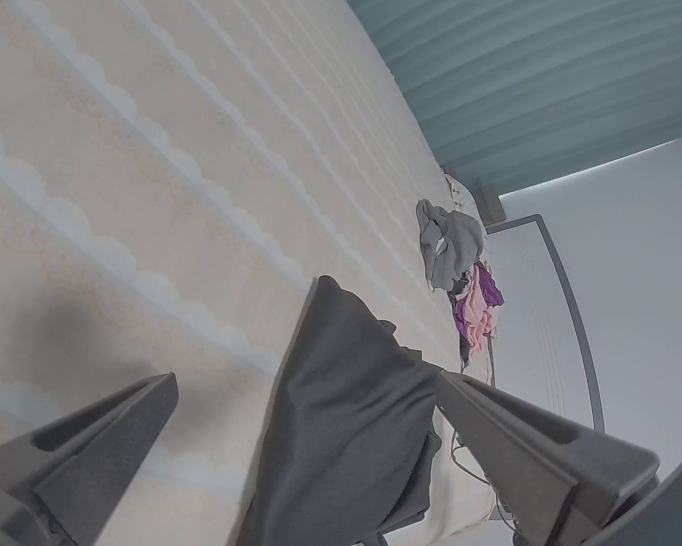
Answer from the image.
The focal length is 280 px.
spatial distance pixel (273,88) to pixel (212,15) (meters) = 0.099
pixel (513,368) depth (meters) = 1.119
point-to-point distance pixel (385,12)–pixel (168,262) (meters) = 1.600
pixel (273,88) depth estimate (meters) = 0.253
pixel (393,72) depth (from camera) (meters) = 1.306
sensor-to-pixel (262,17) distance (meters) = 0.262
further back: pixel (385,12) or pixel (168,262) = pixel (385,12)
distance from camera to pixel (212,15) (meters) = 0.188
